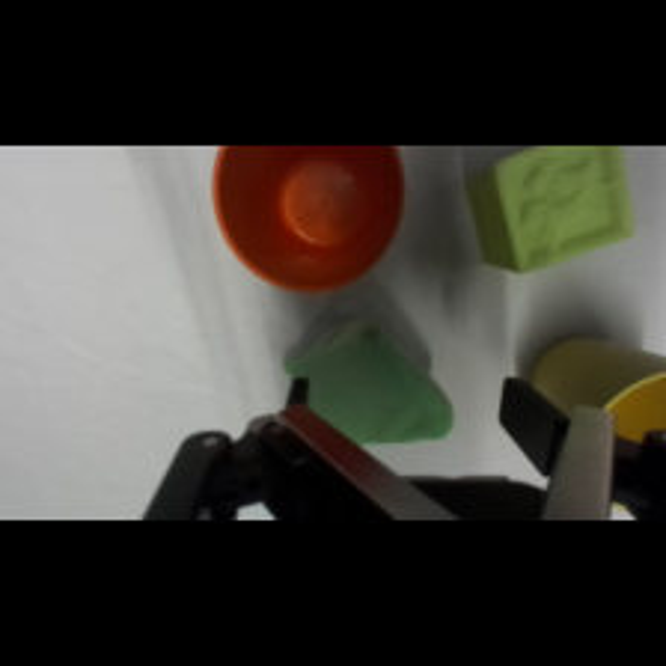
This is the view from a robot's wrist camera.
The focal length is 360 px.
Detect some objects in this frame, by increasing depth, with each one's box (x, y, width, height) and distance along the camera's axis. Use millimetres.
lime green block: [467, 146, 166, 128]; 174 mm
yellow cup: [532, 339, 134, 104]; 192 mm
orange cup: [214, 146, 190, 145]; 226 mm

